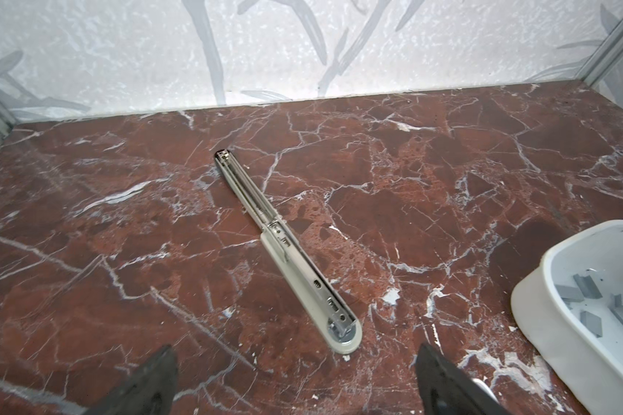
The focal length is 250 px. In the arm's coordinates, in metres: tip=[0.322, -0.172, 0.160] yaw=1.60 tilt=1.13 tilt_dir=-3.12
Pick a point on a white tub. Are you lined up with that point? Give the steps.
White tub: at (583, 255)
Going straight down, the gripper lands at: (290, 396)
Gap right in the image ≈ 0.307 m
Gap up in the image ≈ 0.110 m
Image right, in the arm's axes = (cos(yaw), sin(yaw)) = (cos(1.60), sin(1.60)) = (-0.029, 1.000)
Image up, in the arm's axes = (-sin(yaw), cos(yaw)) = (-1.000, -0.029)
Move = gap right × image right + gap up × image up = 0.307 × (-0.029, 1.000) + 0.110 × (-1.000, -0.029) = (-0.119, 0.304) m
New position = tip + move = (0.322, -0.172) + (-0.119, 0.304) = (0.203, 0.132) m
Distance to move = √((-0.119)² + 0.304²) = 0.326 m
Lined up (within 0.02 m)? 0.326 ≥ 0.02, so no
